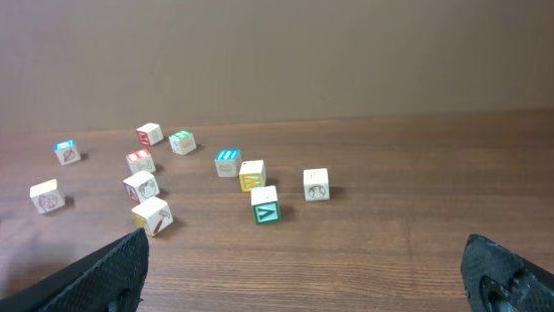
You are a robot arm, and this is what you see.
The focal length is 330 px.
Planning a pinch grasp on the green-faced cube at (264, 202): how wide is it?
Close to 2.8 centimetres.
